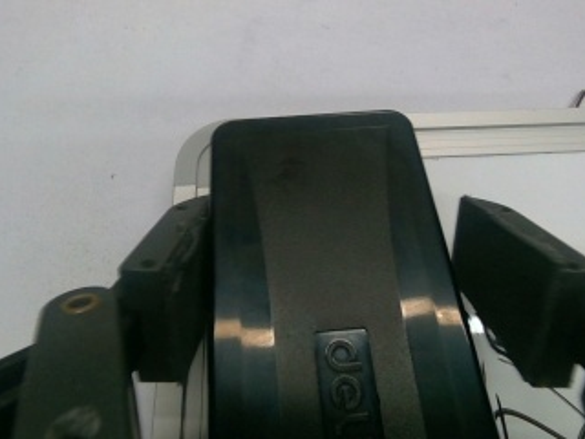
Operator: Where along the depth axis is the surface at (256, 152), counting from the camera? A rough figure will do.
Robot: around 9 cm
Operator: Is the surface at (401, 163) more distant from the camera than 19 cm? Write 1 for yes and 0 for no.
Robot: 0
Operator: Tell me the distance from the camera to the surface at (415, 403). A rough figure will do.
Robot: around 6 cm
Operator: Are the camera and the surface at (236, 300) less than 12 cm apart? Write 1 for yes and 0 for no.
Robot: 1
